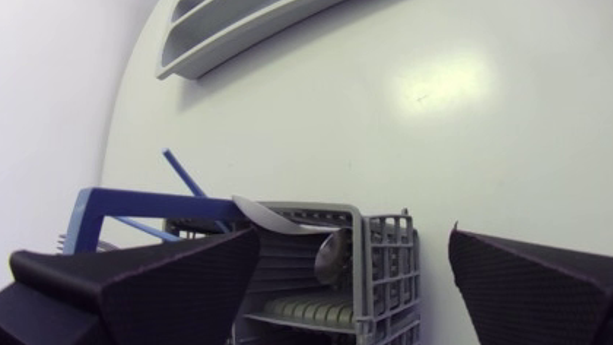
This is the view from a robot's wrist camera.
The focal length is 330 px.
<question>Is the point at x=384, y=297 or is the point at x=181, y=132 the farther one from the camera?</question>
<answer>The point at x=181, y=132</answer>
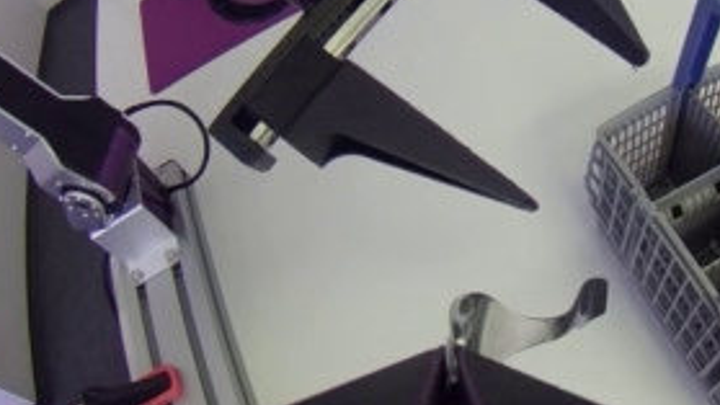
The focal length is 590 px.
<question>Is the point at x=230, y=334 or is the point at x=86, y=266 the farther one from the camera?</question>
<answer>The point at x=86, y=266</answer>
